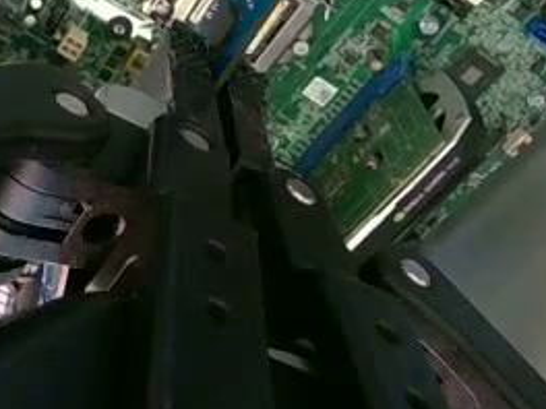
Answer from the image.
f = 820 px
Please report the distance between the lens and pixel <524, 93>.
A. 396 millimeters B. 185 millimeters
A

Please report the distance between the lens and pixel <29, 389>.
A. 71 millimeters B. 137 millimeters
A

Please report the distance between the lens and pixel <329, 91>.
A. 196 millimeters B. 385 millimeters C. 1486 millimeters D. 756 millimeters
B

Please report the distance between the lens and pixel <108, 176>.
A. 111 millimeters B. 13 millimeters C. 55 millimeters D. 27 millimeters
A

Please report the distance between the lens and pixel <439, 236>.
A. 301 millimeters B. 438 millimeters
B

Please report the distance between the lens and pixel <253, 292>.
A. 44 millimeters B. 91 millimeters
B

